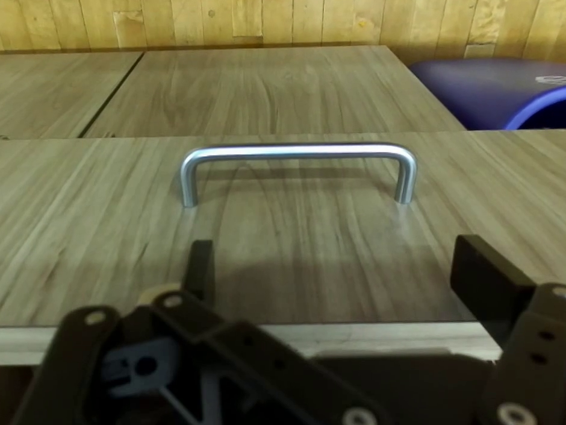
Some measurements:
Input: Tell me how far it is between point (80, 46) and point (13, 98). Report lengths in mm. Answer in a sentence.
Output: In the real scene, point (80, 46) and point (13, 98) are separated by 379 mm, point to point.
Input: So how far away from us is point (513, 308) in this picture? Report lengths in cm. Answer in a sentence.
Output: In camera coordinates, point (513, 308) has a depth of 13.1 cm.
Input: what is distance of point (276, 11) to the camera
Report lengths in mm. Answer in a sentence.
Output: The distance from the camera to point (276, 11) is 883 mm.
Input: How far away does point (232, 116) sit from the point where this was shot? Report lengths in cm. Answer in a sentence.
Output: The distance from the camera to point (232, 116) is 54.3 cm.
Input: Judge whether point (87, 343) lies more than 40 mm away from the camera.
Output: yes
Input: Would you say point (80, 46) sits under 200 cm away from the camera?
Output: yes
